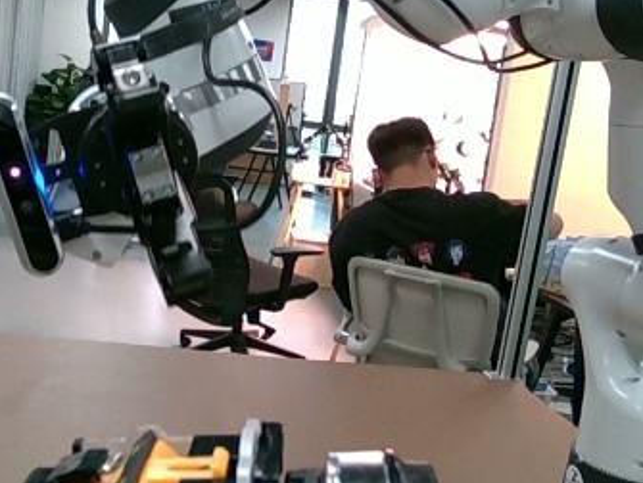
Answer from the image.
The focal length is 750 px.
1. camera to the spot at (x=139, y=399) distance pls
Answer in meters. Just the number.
1.201
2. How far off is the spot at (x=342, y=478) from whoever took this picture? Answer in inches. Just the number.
5.4
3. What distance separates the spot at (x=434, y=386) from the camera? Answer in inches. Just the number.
58.1
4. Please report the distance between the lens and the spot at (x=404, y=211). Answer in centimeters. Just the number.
216.0
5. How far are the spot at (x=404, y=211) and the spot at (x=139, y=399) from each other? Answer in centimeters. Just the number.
114.9
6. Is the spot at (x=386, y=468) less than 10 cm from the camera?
No.
